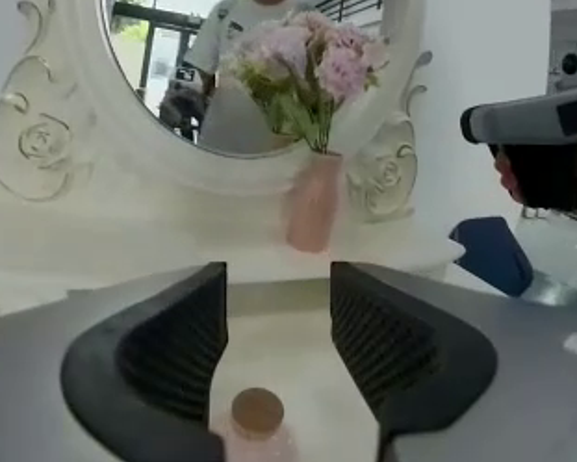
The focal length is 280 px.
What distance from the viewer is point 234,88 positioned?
326 mm

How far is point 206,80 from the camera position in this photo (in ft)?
1.04

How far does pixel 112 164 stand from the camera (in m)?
0.30

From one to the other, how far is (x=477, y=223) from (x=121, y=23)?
929 millimetres

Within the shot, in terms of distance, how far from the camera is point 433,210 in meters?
0.60

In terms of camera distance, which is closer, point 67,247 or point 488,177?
point 67,247

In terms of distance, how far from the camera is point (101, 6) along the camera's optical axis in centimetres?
20.9

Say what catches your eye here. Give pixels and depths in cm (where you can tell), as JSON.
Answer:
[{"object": "bottle", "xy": [258, 453]}, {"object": "vase", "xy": [312, 192], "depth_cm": 35.3}]

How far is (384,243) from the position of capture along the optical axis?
0.45 metres

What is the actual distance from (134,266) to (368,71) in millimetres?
298

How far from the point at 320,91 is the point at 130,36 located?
0.814 feet

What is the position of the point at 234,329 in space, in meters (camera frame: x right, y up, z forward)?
(-0.065, -0.125, 0.361)

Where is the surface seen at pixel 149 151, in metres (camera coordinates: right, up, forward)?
(-0.169, 0.089, 0.307)

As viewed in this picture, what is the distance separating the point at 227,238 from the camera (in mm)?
373

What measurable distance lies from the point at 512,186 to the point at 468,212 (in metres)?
0.60

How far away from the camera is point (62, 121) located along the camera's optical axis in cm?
25.2

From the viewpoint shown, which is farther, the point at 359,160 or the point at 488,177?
the point at 488,177

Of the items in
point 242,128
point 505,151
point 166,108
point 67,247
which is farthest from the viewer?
point 242,128
